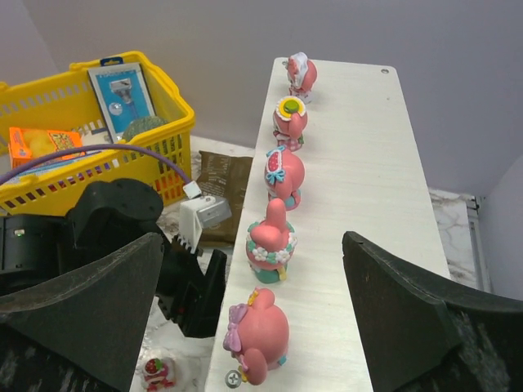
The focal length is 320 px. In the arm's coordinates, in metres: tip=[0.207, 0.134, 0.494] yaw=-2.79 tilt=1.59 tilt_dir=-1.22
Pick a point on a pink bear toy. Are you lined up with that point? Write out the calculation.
Pink bear toy: pixel (257, 336)
Spot straight below the gripper: (253, 310)
Error right in the image ≈ 0.002 m
Error up in the image ≈ -0.017 m
Image right, in the arm's axes = (cos(yaw), sin(yaw)) = (cos(-2.79), sin(-2.79)) = (-0.939, -0.344)
Image up, in the arm's axes = (-sin(yaw), cos(yaw)) = (0.344, -0.939)
Move = error right · image right + error up · image up = 0.002 · (-0.939, -0.344) + (-0.017) · (0.344, -0.939) = (-0.008, 0.015) m
Goal = tip + move = (0.207, 0.134) + (-0.008, 0.015) = (0.199, 0.149) m
Length of the move = √((-0.008)² + 0.015²) = 0.017 m
Lined up (within 0.02 m)? 0.017 < 0.02, so yes
